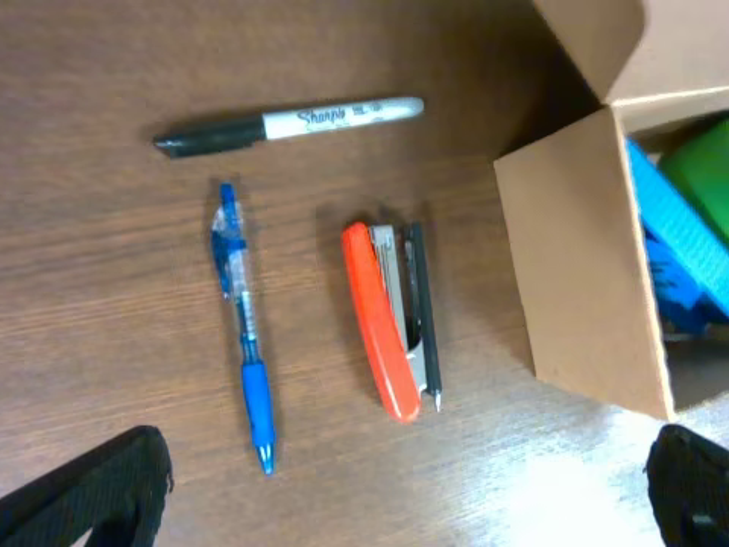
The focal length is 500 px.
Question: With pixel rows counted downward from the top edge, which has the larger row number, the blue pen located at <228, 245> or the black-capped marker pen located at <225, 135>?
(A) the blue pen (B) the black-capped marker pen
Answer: A

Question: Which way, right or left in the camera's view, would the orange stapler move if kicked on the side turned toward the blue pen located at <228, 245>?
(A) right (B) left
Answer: A

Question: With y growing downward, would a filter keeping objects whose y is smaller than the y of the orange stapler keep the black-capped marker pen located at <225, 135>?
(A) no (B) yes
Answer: B

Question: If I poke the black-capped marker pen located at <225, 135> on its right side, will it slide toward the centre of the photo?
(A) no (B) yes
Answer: A

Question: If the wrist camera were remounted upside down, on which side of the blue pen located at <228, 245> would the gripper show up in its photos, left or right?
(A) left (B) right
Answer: A

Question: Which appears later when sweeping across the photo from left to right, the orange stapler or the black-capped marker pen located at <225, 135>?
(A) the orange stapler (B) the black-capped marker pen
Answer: A

